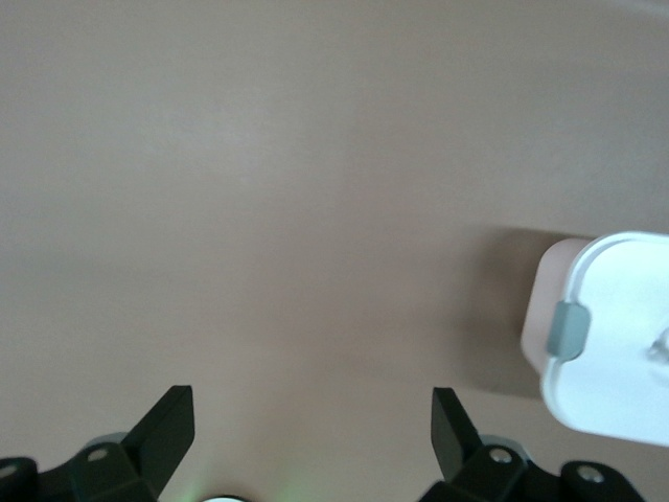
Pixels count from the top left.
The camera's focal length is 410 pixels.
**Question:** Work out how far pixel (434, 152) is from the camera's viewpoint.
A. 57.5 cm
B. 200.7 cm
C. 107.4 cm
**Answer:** A

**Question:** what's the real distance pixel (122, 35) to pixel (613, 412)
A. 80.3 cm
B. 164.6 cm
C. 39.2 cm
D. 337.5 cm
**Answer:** A

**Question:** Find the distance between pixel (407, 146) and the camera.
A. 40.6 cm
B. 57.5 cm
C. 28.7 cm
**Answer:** B

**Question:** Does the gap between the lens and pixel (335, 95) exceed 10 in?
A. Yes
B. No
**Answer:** A

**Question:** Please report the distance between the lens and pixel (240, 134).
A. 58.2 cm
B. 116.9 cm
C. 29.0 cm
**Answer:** A

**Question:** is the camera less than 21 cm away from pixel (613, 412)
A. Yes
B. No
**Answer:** B

